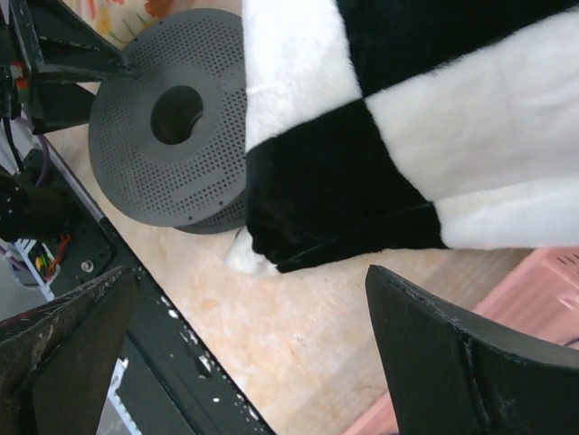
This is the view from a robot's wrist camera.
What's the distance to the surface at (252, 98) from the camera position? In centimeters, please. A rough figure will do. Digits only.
24
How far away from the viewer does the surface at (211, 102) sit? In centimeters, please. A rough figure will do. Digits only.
33
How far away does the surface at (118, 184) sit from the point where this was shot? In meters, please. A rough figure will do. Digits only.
0.35
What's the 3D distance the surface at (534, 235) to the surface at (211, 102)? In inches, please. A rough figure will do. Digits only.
10
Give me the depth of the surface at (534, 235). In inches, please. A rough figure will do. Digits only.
9
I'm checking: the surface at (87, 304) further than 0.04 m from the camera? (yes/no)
yes
